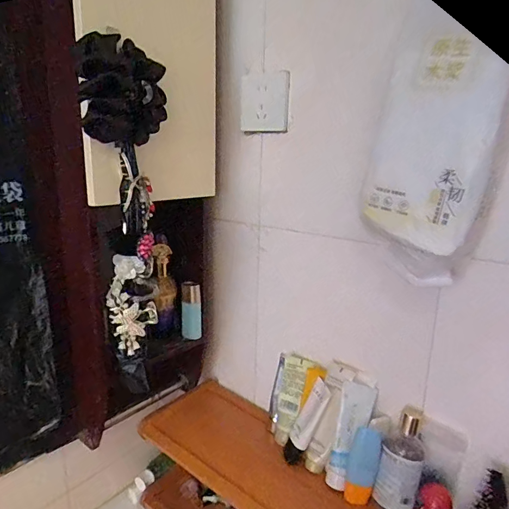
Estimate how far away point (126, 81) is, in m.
0.454
